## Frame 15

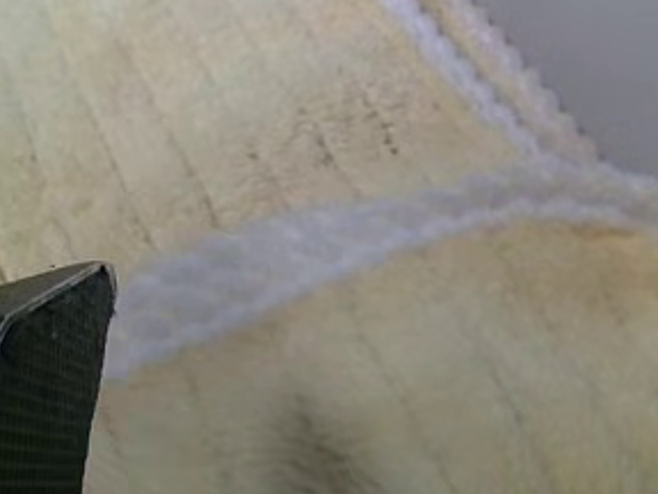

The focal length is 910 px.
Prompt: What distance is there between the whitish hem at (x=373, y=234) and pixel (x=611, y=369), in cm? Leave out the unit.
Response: 4.3

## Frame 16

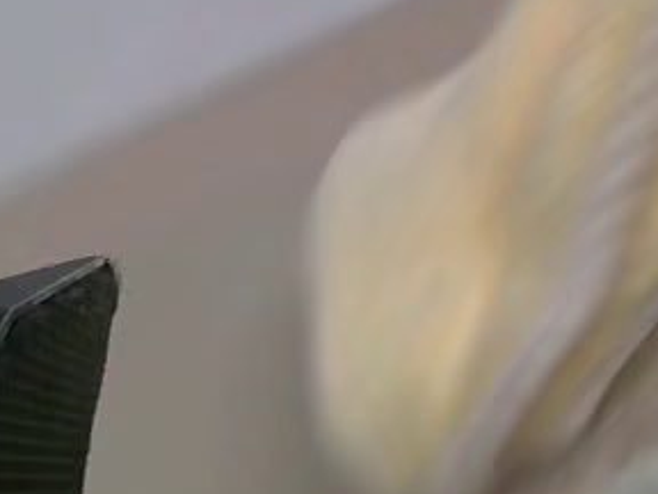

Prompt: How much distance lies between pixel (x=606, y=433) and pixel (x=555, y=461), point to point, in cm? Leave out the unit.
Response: 1.2

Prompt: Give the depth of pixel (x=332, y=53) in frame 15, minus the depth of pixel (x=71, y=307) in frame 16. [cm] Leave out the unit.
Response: 9.8

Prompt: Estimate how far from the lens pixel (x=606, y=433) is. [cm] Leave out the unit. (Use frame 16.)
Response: 18.2

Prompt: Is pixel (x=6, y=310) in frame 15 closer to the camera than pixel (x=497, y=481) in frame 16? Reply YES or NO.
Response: YES

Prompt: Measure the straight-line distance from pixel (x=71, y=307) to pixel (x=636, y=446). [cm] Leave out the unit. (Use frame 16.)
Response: 13.9

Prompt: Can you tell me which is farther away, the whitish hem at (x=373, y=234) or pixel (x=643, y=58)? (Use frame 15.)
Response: pixel (x=643, y=58)

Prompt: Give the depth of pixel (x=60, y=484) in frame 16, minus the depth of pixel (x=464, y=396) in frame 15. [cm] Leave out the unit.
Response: -4.6

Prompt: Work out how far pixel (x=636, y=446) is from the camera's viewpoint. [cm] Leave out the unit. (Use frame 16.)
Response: 18.9

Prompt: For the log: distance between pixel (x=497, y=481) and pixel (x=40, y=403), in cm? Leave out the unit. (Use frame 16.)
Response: 12.3

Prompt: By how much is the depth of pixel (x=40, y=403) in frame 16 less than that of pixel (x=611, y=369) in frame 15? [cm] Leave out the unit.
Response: 5.1

